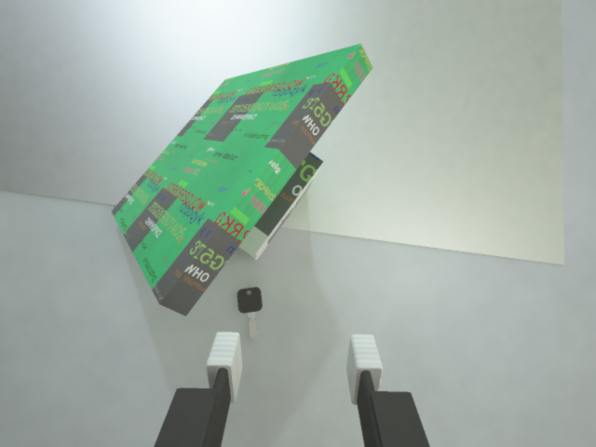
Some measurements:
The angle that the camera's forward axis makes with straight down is 10 degrees.
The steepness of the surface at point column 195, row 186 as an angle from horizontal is 52 degrees.
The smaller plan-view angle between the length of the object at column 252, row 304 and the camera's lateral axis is 83 degrees.
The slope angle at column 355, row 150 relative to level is 0 degrees.
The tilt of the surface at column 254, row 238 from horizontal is 0 degrees.
